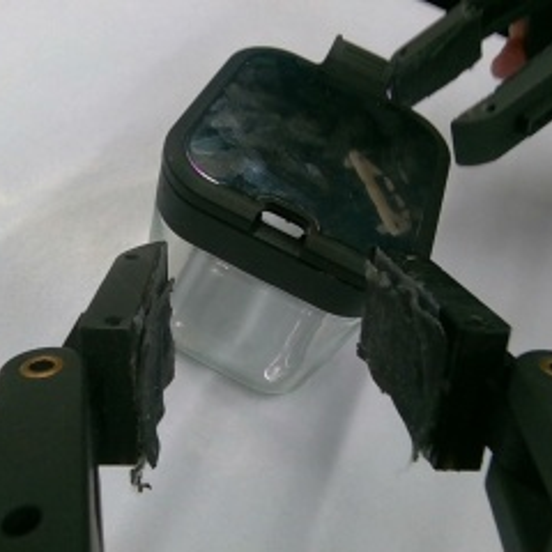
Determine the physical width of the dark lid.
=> 0.076 metres.
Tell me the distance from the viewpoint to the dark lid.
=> 0.137 metres.
